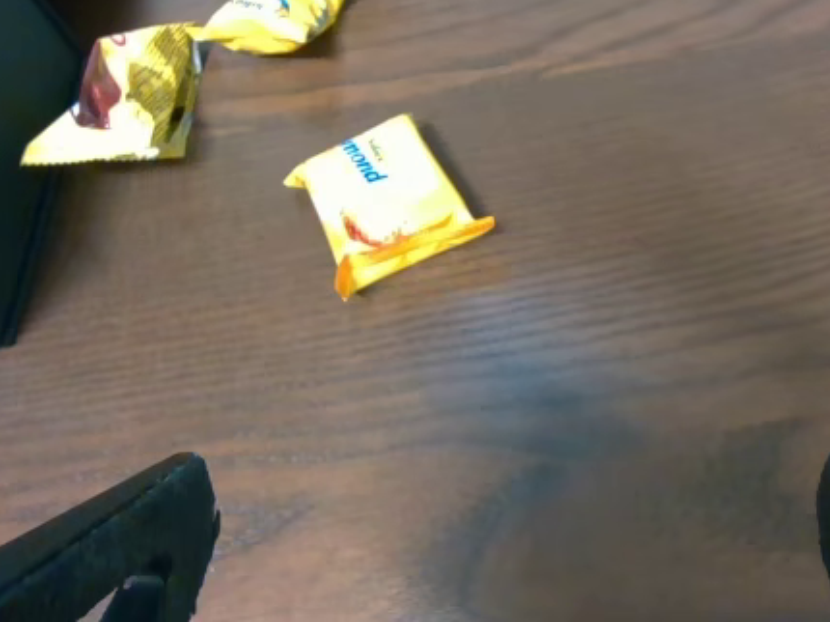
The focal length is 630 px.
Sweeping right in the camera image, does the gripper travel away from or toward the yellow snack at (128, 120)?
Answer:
away from
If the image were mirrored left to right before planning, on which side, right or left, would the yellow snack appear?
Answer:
right
